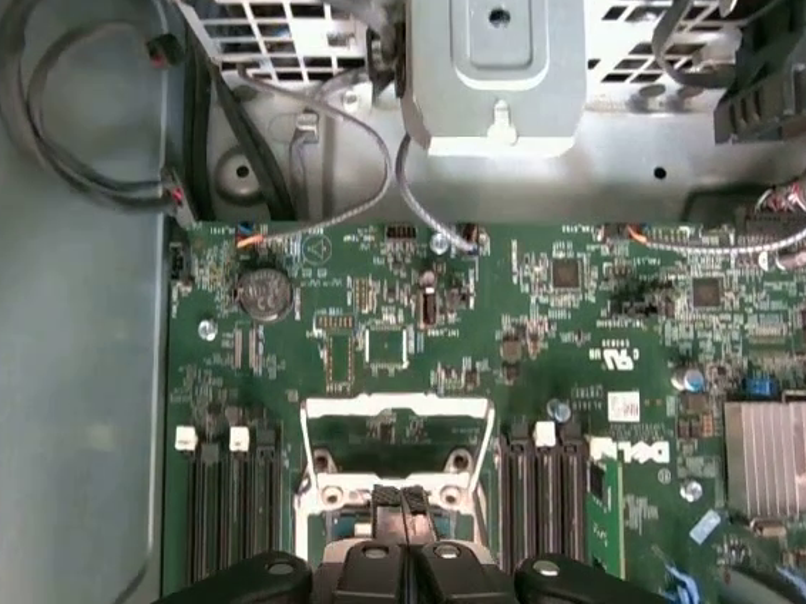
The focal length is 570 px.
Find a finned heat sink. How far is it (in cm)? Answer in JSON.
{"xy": [771, 455], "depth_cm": 21.4}
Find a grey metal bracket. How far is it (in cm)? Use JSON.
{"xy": [494, 33], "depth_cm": 15.4}
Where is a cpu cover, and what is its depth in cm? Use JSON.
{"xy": [396, 410], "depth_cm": 22.6}
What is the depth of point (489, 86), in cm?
15.3
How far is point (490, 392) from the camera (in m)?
0.23
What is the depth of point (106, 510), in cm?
18.1
